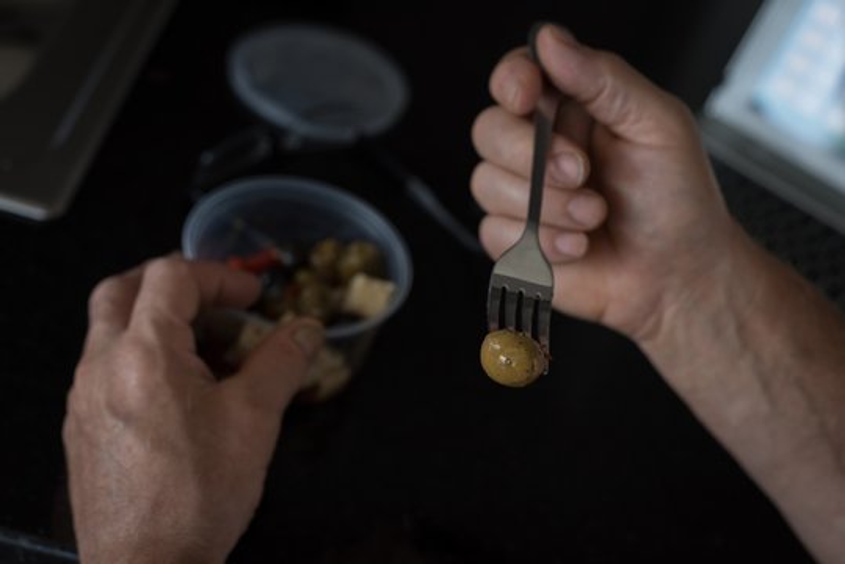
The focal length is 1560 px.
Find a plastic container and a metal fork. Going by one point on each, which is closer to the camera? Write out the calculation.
Plastic container: at (300, 227), depth ≈ 77.4 cm
Metal fork: at (525, 257), depth ≈ 59.5 cm
Compare the depths: 59.5 < 77.4
Closer to the camera: metal fork
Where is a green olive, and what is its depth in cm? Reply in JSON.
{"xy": [513, 357], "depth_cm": 58.2}
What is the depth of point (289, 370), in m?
0.65
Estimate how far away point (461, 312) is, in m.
0.79
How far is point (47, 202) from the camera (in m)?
0.77
